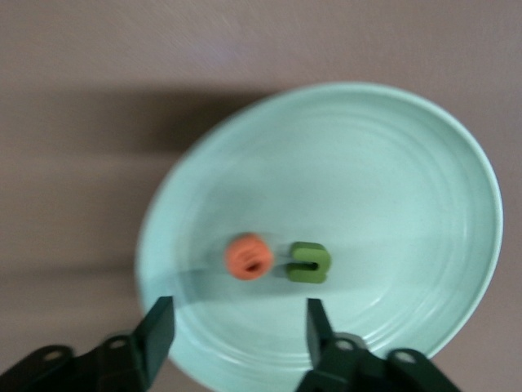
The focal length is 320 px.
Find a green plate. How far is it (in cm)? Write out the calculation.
Pixel: (361, 169)
Edges: (137, 279), (499, 189)
Span in the image = sqrt((499 - 137)^2 + (279 - 189)^2) = 373 px
Physical span ≈ 19.1 cm
Distance = focal length * physical span / span in the image = 320 * 19.1 / 373 = 16.4 cm
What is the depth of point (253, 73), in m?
0.15
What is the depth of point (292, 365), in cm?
20.8
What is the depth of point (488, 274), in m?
0.18
